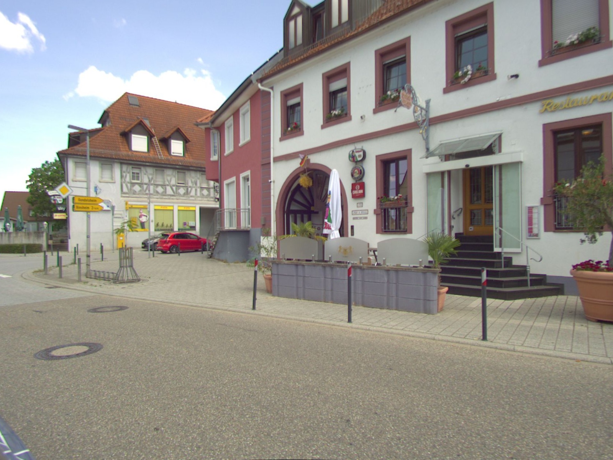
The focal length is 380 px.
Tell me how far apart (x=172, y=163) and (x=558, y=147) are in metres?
30.8

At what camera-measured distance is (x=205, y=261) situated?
18046mm

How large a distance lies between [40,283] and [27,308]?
557cm

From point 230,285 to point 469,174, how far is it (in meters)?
7.50

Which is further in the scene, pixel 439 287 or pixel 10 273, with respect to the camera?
pixel 10 273

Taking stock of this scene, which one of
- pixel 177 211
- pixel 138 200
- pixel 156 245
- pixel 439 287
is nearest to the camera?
pixel 439 287

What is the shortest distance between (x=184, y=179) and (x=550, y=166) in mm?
31108

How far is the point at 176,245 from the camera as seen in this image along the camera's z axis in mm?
25380

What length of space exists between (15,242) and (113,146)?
10.6 metres

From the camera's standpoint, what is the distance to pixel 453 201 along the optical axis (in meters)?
10.9

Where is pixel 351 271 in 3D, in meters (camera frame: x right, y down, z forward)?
(0.91, 0.82, 7.86)

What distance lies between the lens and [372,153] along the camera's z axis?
40.7 feet

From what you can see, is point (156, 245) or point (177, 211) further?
point (177, 211)

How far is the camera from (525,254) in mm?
9443

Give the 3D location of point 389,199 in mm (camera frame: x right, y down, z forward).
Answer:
(2577, -925, 12086)

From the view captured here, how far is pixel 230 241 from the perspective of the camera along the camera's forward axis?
1729 centimetres

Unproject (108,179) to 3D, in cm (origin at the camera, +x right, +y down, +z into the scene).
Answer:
(-1624, -405, 3079)

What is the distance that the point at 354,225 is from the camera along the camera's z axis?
42.2ft

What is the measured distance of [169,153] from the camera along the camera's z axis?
34715 mm

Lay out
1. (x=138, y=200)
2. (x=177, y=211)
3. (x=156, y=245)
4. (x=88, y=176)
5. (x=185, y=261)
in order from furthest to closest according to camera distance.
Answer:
(x=177, y=211) > (x=138, y=200) > (x=88, y=176) > (x=156, y=245) > (x=185, y=261)

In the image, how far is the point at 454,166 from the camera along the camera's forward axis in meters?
10.7

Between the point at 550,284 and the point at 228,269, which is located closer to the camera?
the point at 550,284

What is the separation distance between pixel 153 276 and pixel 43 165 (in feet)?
239
